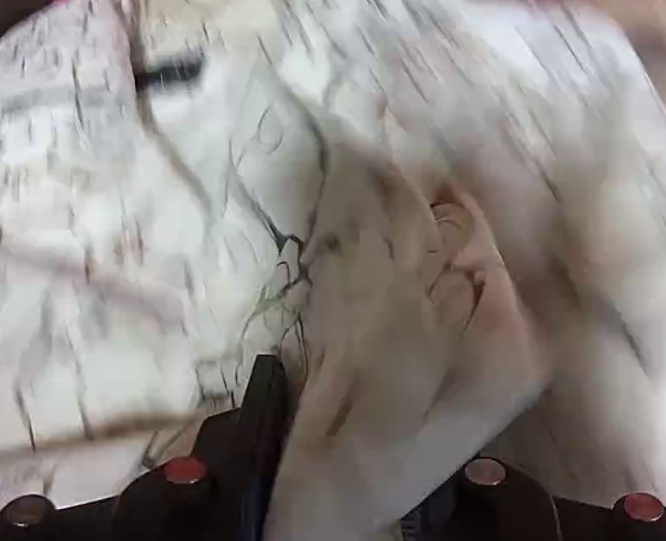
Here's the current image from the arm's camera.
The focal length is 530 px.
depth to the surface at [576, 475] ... 4 in
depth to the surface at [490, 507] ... 3 in
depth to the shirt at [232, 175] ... 8 in
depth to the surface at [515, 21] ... 6 in
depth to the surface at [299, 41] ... 8 in
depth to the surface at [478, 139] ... 6 in
